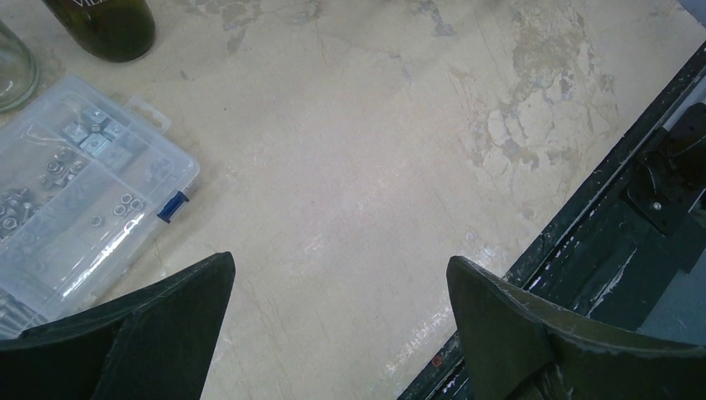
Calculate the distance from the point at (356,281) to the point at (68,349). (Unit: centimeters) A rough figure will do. 29 cm
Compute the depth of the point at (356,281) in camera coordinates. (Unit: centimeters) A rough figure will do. 34 cm
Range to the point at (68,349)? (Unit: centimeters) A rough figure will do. 6 cm
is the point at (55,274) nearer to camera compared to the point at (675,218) yes
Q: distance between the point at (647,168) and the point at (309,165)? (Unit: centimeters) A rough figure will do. 40 cm
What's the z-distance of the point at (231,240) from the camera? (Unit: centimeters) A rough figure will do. 33 cm
